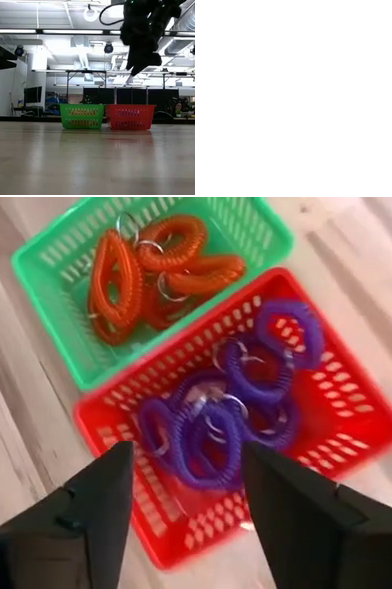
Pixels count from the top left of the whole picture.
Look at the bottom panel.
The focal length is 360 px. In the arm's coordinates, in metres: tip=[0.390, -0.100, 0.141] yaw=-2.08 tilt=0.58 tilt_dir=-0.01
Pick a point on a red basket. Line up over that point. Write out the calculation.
Red basket: at (371, 415)
Where the gripper would land: (229, 450)
Offset right in the image ≈ 0.075 m
Offset up in the image ≈ 0.018 m
Image right, in the arm's axes = (cos(yaw), sin(yaw)) = (cos(-2.08), sin(-2.08)) = (-0.487, -0.873)
Image up, in the arm's axes = (-sin(yaw), cos(yaw)) = (0.873, -0.487)
Move = offset right · image right + offset up · image up = 0.075 · (-0.487, -0.873) + 0.018 · (0.873, -0.487) = (-0.021, -0.074) m
New position = tip + move = (0.390, -0.100) + (-0.021, -0.074) = (0.369, -0.174) m
Length of the move = √((-0.021)² + (-0.074)²) = 0.077 m
Lined up already (within 0.02 m)? 0.077 ≥ 0.02, so no
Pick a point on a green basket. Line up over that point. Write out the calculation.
Green basket: at (39, 262)
Where the gripper would land: (229, 450)
Offset right in the image ≈ -0.128 m
Offset up in the image ≈ 0.130 m
Image right, in the arm's axes = (cos(yaw), sin(yaw)) = (cos(-2.08), sin(-2.08)) = (-0.487, -0.873)
Image up, in the arm's axes = (-sin(yaw), cos(yaw)) = (0.873, -0.487)
Move = offset right · image right + offset up · image up = -0.128 · (-0.487, -0.873) + 0.130 · (0.873, -0.487) = (0.176, 0.048) m
New position = tip + move = (0.390, -0.100) + (0.176, 0.048) = (0.566, -0.052) m
Length of the move = √(0.176² + 0.048²) = 0.182 m
Lined up already (within 0.02 m)? 0.182 ≥ 0.02, so no
